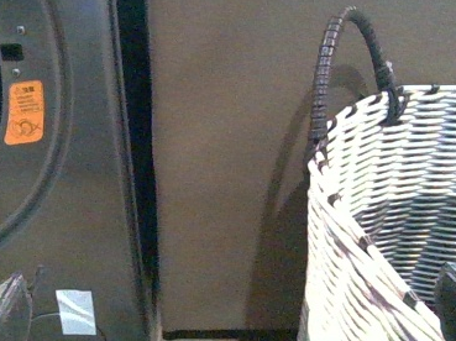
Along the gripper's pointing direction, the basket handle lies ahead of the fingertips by 32 centimeters.
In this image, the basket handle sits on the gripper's right.
